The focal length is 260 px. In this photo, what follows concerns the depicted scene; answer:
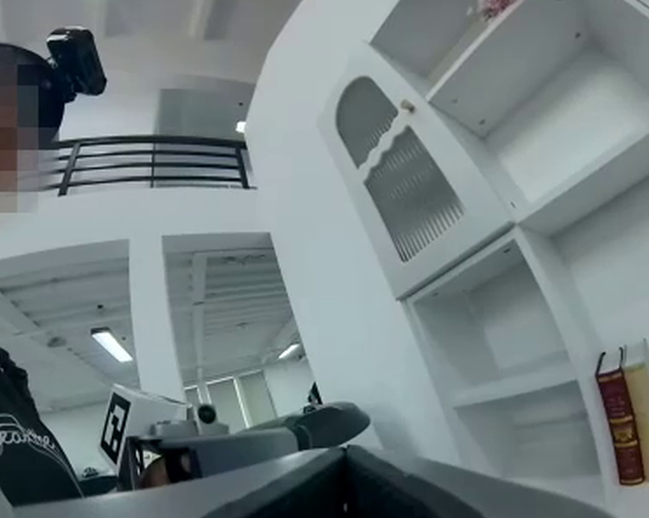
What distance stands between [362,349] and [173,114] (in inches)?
157.27

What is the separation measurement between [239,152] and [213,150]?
28.8 cm

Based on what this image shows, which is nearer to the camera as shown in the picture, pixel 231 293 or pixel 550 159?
pixel 550 159

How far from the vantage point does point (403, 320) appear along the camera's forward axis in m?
0.883

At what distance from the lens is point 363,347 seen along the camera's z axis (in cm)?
108.7

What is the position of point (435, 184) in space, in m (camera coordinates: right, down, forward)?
(0.212, -0.153, 0.497)

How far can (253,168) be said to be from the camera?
237.6 cm

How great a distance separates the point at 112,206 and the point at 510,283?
88.25 inches

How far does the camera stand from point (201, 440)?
0.133 metres

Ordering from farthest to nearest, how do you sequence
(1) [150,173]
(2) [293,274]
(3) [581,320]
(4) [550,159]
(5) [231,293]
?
(5) [231,293]
(1) [150,173]
(2) [293,274]
(4) [550,159]
(3) [581,320]

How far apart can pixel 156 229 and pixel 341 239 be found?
129.3 cm

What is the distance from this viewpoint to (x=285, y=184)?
5.791ft

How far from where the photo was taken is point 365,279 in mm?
1079

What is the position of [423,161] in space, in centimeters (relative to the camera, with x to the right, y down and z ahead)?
(19.5, -20.5, 52.0)

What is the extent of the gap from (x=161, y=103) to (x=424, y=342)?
423.5 cm

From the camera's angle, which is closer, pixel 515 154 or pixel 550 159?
pixel 550 159

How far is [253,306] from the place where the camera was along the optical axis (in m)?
3.507

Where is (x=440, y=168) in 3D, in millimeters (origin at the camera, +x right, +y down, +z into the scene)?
(213, -178, 476)

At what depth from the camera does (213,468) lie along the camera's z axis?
0.120 meters

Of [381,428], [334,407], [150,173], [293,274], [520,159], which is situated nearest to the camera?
[520,159]

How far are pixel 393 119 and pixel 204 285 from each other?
253.1cm

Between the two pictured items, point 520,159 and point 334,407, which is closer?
point 520,159

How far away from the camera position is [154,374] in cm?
117.4
